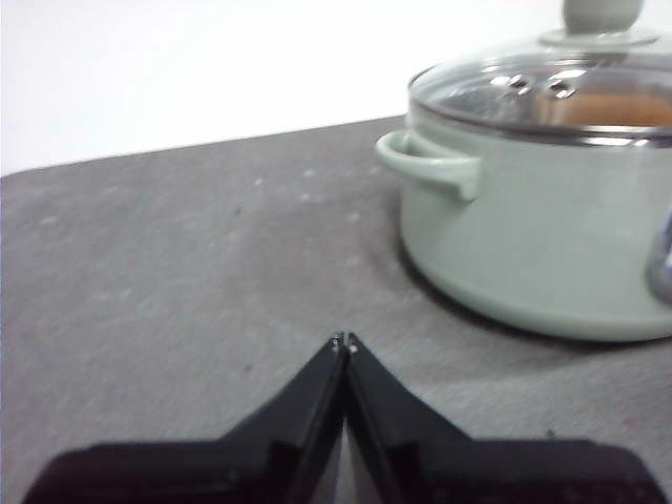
Depth reading at the point at (41, 432) (cm)? -> 27.5 centimetres.
Depth reading at the corn seen at (620, 108) (cm)? -> 36.5 centimetres.
Depth reading at the point at (279, 179) (cm)? -> 59.2 centimetres.
Depth reading at the point at (557, 140) (cm)? -> 23.3 centimetres.
Depth reading at the point at (251, 331) (cm)? -> 33.8 centimetres.
Depth reading at the point at (593, 410) (cm)? -> 25.6 centimetres.
Identify whichever of the point at (211, 207) and the point at (654, 428) lies farther from the camera. -> The point at (211, 207).
